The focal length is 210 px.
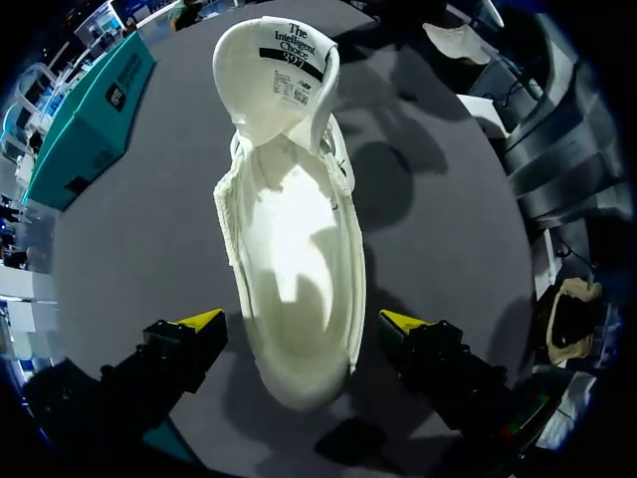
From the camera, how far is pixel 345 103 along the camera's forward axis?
24.3cm

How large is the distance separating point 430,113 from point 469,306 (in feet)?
0.909

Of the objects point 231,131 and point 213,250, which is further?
point 231,131

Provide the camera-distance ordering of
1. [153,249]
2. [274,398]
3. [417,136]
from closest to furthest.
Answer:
[274,398]
[153,249]
[417,136]

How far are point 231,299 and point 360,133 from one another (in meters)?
0.241

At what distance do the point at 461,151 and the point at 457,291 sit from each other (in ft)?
0.640

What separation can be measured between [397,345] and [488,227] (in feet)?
0.801

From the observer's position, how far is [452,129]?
0.775ft

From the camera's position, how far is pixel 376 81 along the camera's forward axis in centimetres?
25.3

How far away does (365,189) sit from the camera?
0.218m

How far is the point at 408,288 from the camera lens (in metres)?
0.198

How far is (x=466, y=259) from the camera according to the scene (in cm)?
20.2

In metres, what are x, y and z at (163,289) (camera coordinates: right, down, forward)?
(-0.176, 0.061, 0.201)

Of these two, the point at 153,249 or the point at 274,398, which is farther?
the point at 153,249

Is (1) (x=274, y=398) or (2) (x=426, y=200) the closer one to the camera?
(1) (x=274, y=398)

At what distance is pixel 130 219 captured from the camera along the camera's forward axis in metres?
0.218

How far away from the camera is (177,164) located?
23.0cm

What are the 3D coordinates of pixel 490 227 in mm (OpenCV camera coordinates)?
(241, -15, 208)

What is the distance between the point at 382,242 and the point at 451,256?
8.9 centimetres

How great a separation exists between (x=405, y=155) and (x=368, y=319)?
0.635ft

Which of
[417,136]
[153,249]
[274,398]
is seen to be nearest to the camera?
[274,398]

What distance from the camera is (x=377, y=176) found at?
0.221 m

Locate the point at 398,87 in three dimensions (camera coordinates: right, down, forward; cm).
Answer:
(13.9, -24.1, 25.1)
